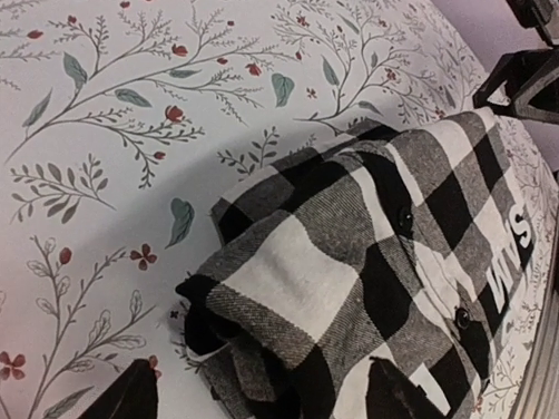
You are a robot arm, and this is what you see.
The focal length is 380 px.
Q1. How far is point (x=290, y=351) from where the picture was taken? Give it in centimetres.
A1. 11.7 centimeters

Q2. Find the distance between point (x=529, y=240) and the camera. Give it in centimetres.
A2. 27.5 centimeters

Q3. From where this photo was taken, how far away is point (x=70, y=321)? Give it in centimetres.
A3. 14.8 centimeters

Q4. How far is point (x=216, y=10) from me, looking through this camera? Give it in centimetres.
A4. 26.4 centimeters

Q5. I need to know: is point (x=292, y=284) over 7 centimeters from the camera? Write 1 for yes and 0 for no.
A5. 1

Q6. Would point (x=532, y=242) be more than 20 centimeters from the camera in this shot? Write 1 for yes and 0 for no.
A6. 1

Q7. Tell me the distance from the camera to point (x=203, y=59). Give it in centimetres.
A7. 24.0 centimeters

